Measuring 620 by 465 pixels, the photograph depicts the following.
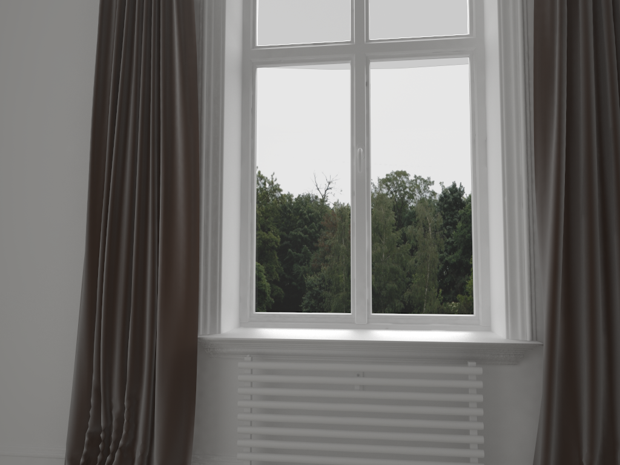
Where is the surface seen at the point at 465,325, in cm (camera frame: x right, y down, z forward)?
(67, 40, 233)

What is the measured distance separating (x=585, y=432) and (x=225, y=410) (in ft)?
4.25

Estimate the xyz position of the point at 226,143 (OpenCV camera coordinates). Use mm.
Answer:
(-353, -376, 2276)

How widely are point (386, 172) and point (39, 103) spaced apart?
155 centimetres

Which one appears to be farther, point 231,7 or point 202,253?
point 231,7

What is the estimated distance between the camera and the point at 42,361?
2233 millimetres

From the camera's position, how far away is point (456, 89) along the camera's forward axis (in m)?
2.44

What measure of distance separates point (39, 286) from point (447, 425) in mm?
1726

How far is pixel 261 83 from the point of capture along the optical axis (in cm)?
257

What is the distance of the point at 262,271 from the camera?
2502 millimetres

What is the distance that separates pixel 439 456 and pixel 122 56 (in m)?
1.97

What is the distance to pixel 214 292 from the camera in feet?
7.16

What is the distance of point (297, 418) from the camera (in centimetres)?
197

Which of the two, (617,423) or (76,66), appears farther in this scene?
(76,66)

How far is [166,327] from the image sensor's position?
2.01 metres

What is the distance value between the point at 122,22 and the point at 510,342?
6.39 ft

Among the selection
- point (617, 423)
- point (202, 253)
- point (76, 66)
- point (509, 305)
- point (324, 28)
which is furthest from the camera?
point (324, 28)

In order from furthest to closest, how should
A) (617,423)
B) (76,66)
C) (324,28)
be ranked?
(324,28) → (76,66) → (617,423)

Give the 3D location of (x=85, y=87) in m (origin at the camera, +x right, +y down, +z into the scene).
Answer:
(-0.96, -0.62, 2.30)

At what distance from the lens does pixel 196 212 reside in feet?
6.80

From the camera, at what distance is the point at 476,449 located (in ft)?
6.19

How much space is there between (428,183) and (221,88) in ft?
3.29
